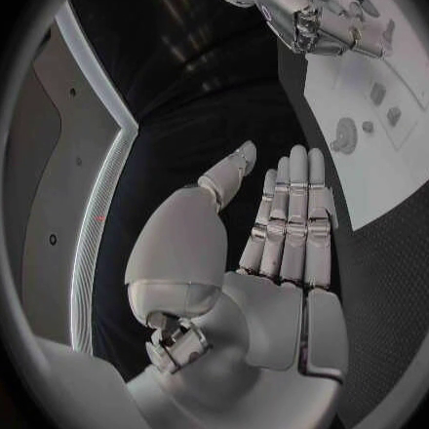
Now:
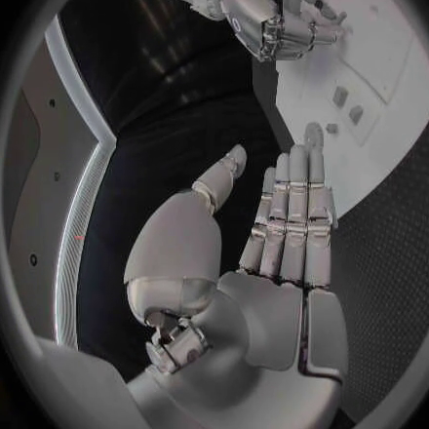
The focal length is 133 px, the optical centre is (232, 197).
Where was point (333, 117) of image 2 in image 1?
[370, 115]
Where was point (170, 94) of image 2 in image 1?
[192, 82]
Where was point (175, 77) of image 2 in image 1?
[196, 65]
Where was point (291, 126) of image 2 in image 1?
[320, 119]
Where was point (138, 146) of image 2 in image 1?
[160, 133]
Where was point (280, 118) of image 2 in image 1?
[308, 110]
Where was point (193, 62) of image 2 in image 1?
[215, 50]
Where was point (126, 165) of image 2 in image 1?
[148, 151]
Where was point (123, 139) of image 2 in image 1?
[145, 127]
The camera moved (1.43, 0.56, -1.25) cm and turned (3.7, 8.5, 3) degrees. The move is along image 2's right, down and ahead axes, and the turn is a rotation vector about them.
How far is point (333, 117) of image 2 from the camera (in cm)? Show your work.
Match in image 1: (370, 115)
Lens distortion: too large to triangulate
Estimated depth ≈ 17.3 cm
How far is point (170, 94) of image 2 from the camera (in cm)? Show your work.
Match in image 1: (192, 82)
Lens distortion: too large to triangulate
Estimated depth ≈ 120.3 cm
